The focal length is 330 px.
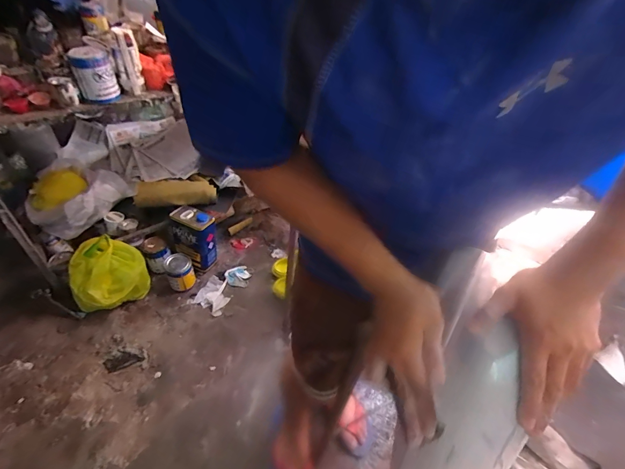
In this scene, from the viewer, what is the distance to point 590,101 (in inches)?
8.15

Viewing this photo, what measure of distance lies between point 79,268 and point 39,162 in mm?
534

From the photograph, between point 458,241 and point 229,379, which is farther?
point 229,379

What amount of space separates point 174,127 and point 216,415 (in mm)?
1338

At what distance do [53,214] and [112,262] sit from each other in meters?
0.28

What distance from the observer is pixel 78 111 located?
0.95 meters

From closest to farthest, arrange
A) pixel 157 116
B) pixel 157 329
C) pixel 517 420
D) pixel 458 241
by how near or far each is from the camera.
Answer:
1. pixel 517 420
2. pixel 458 241
3. pixel 157 329
4. pixel 157 116

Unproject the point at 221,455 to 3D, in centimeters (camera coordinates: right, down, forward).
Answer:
(-27.1, 65.9, 97.8)

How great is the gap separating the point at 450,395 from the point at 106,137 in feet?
6.09

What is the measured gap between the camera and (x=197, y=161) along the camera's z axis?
61.45 inches

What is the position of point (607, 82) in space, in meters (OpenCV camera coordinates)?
(0.176, -0.090, 0.195)

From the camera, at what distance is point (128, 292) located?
4.114 ft

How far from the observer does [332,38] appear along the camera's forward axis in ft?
0.61

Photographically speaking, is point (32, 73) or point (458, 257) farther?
point (32, 73)

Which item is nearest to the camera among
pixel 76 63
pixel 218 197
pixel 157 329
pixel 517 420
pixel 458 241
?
pixel 517 420

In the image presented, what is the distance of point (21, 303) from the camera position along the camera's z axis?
117.6cm

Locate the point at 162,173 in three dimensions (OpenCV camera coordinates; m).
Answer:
(-0.681, -0.278, 1.489)

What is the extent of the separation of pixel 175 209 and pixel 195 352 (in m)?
0.58

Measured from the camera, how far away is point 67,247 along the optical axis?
1299 millimetres

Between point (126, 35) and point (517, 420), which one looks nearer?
point (517, 420)

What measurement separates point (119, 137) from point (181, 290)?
33.35 inches

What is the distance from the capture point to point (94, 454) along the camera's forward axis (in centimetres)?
93.7

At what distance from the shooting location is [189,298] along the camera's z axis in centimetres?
134.3
